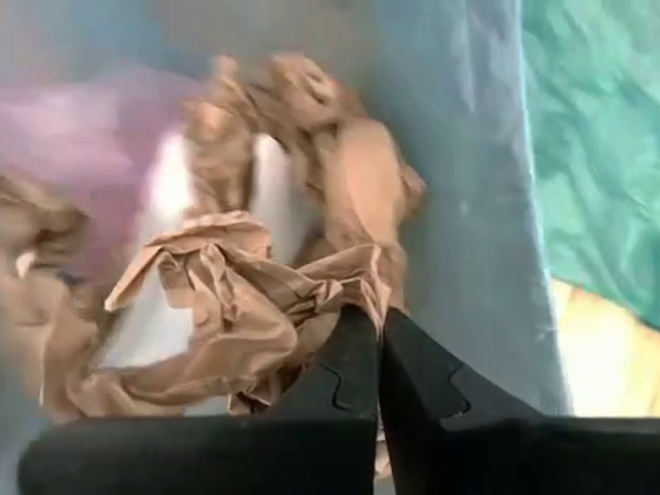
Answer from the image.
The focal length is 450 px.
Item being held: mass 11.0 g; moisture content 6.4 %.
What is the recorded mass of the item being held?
The recorded mass of the item being held is 11.0 g.
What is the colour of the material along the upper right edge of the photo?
Green
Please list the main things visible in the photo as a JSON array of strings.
["crumpled paper", "gripper jaws", "plastic-like sheets", "pale objects", "light-coloured surface"]
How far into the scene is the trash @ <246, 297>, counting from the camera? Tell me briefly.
Depth: 0.107 m.
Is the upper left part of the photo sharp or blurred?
The upper left part of the photo is noticeably blurred.
